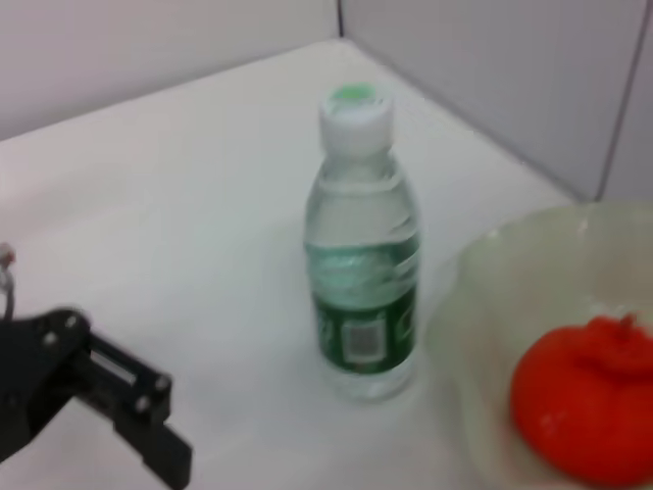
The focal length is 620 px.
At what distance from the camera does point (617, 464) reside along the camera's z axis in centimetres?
29.4

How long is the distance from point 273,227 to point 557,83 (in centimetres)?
24.1

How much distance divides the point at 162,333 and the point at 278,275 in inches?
3.55

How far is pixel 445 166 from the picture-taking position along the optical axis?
1.753 ft

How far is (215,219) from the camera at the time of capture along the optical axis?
1.668ft

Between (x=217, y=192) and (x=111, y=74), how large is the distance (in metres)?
0.23

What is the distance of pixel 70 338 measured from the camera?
259 mm

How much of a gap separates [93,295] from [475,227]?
290 millimetres

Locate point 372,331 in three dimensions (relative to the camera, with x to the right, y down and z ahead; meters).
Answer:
(0.021, 0.044, 0.323)

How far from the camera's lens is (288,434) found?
355 millimetres

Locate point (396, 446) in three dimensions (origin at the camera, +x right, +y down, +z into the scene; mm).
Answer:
(35, 111, 344)

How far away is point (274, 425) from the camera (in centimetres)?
36.1

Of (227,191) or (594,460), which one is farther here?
(227,191)

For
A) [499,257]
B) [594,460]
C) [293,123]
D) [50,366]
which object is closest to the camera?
[50,366]

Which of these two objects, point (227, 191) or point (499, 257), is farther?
point (227, 191)

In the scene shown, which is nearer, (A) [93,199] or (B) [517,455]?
(B) [517,455]

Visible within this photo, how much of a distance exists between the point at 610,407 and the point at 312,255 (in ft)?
0.52

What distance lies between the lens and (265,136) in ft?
1.96

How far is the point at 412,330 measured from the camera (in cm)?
34.2

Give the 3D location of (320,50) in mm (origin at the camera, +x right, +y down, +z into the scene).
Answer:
(-15, -229, 727)

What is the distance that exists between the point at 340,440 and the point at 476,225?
0.21 m

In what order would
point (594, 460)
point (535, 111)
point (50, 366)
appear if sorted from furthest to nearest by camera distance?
1. point (535, 111)
2. point (594, 460)
3. point (50, 366)

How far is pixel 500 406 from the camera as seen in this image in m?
0.34
